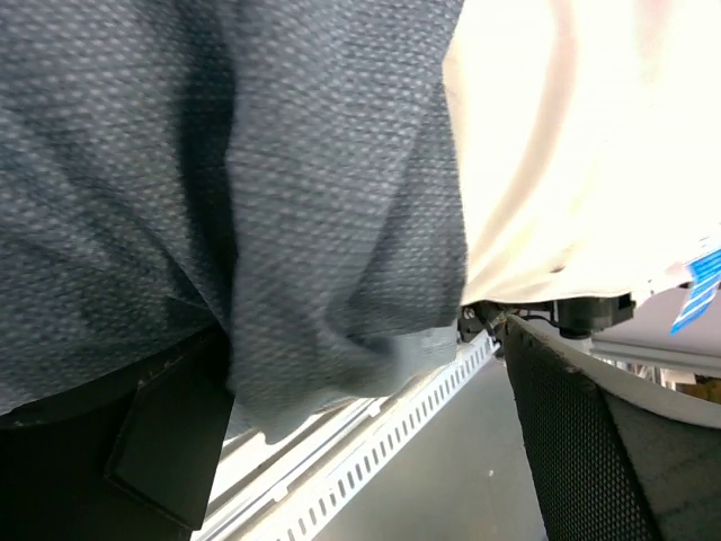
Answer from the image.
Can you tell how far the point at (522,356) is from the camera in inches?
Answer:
Approximately 5.1 in.
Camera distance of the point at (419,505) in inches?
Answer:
Around 18.1 in.
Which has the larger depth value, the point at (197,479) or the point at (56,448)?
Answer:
The point at (197,479) is further.
